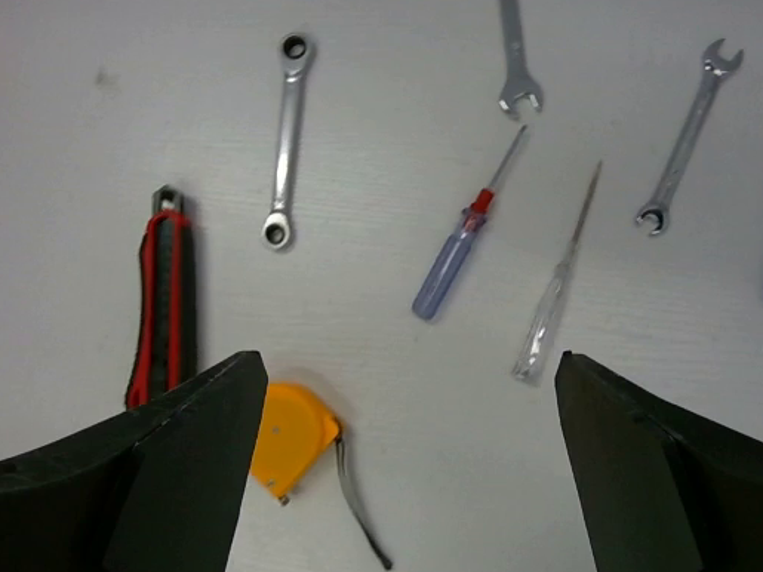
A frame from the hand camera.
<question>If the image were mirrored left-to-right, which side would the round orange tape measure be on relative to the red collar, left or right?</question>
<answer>Right.</answer>
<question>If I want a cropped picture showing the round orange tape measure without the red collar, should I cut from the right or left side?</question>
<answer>Right.</answer>
